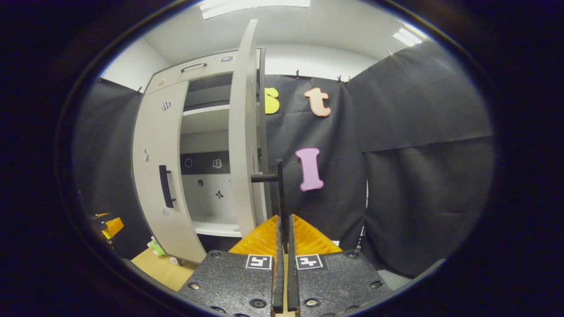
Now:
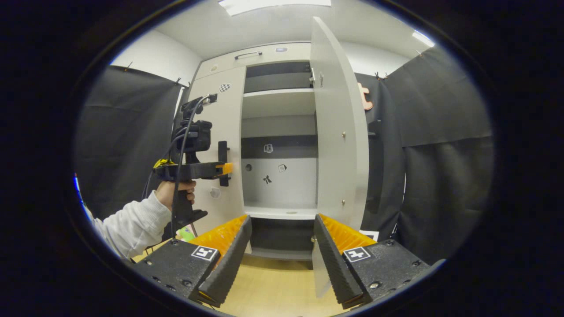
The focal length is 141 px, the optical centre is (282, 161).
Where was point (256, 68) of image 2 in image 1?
[199, 82]
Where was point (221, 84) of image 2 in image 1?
[164, 102]
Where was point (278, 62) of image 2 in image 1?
[220, 74]
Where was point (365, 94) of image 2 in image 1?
[324, 100]
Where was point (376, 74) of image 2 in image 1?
[338, 78]
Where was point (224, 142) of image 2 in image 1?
[164, 167]
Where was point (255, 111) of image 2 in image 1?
[200, 126]
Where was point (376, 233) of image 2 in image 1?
[337, 243]
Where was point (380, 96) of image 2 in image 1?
[341, 101]
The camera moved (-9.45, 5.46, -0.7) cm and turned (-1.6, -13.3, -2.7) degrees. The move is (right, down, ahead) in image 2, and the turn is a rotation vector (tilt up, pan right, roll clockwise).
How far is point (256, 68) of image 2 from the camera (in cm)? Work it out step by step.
In image 1: (199, 82)
Lens distortion: too large to triangulate
Depth by eye ≈ 43.1 cm
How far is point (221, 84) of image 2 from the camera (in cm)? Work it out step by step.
In image 1: (164, 102)
Lens distortion: too large to triangulate
Depth by eye ≈ 40.9 cm
